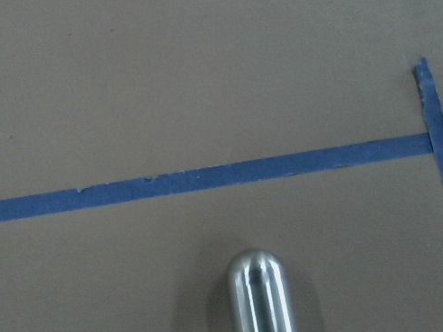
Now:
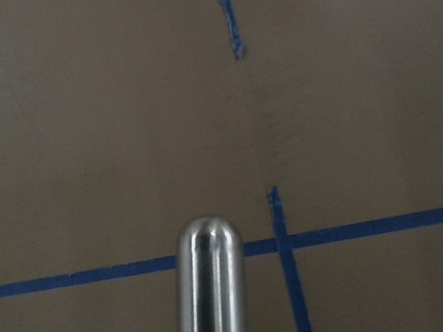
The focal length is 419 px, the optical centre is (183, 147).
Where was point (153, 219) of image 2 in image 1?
[231, 102]
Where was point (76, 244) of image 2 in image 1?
[96, 138]
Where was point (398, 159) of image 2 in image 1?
out of view
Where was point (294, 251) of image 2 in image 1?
out of view
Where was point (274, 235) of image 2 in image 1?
[426, 128]
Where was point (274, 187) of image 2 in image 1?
[423, 59]
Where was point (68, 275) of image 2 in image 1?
[80, 189]
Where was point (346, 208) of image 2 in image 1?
out of view
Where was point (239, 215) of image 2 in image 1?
[370, 98]
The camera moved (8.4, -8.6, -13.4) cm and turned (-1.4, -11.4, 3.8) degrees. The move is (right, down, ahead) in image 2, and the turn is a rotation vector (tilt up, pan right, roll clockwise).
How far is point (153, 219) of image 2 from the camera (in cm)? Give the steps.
In image 1: (231, 102)
Lens distortion: small
Without the rotation = (231, 102) rotated by (1.4, 11.4, -3.8) degrees = (315, 83)
Parallax in x = 315 - 153 = 162 px
Pixels from centre = 315 - 183 = 132 px
Depth = (focal length * move right - pixels from centre * move ahead) / parallax = (419 * 8.4 - 132 * (-13.4)) / 162 = (3519.6 - (-1768.8)) / 162 = 5288.4 / 162 = 32.6 cm
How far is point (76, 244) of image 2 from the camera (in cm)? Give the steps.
In image 1: (96, 138)
Lens distortion: small
Without the rotation = (96, 138) rotated by (1.4, 11.4, -3.8) degrees = (180, 131)
Parallax in y = 131 - 244 = -113 px
Pixels from centre = 131 - 147 = -16 px
Depth = (focal length * move down - pixels from centre * move ahead) / parallax = (419 * (-8.6) - (-16) * (-13.4)) / (-113) = (-3603.4 - 214.4) / (-113) = -3817.8 / (-113) = 33.8 cm
